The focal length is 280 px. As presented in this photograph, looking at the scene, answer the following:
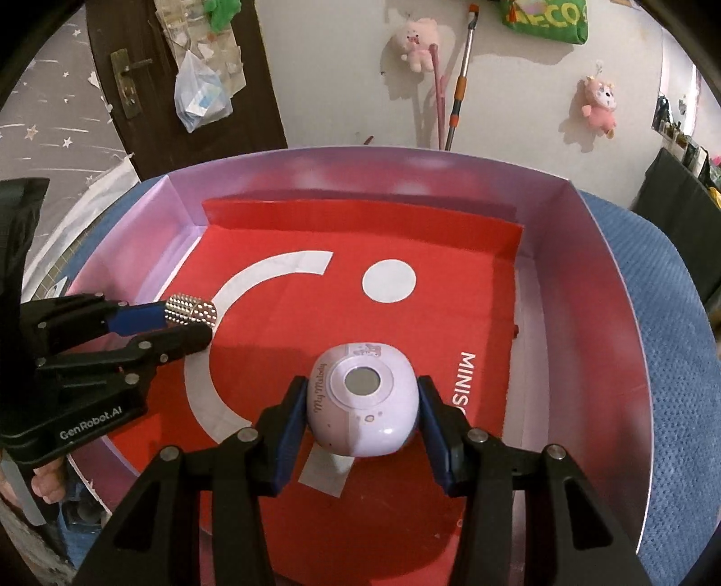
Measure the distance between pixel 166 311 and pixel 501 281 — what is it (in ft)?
0.695

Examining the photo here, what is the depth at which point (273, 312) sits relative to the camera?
0.541 feet

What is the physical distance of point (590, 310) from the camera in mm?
91

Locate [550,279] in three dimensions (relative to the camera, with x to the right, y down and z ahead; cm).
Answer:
(11.5, -2.0, 13.8)

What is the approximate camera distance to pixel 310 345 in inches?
5.89

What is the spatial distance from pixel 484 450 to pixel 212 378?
14.4 cm

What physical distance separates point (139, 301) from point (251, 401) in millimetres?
160

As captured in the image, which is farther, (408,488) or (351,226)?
(351,226)

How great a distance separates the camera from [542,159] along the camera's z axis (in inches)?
34.58

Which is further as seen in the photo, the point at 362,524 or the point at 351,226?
the point at 351,226

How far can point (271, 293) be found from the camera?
17.4cm

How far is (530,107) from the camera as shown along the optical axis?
71.2 cm

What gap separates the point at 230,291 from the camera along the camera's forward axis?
179mm

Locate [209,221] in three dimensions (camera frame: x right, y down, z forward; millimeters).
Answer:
(-142, -86, 221)

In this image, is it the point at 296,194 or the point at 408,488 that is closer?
the point at 408,488

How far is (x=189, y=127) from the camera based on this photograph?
0.601m

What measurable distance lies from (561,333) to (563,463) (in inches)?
3.27

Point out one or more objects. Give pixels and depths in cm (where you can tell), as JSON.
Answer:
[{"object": "box", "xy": [599, 289]}, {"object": "rounded lilac case", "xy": [361, 399], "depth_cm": 9.8}, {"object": "dark door", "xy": [131, 85]}, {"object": "silver cylinder", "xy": [191, 309], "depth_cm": 14.8}, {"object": "blue textured cushion", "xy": [666, 289]}, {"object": "mop handle", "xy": [460, 85], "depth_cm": 67.5}]
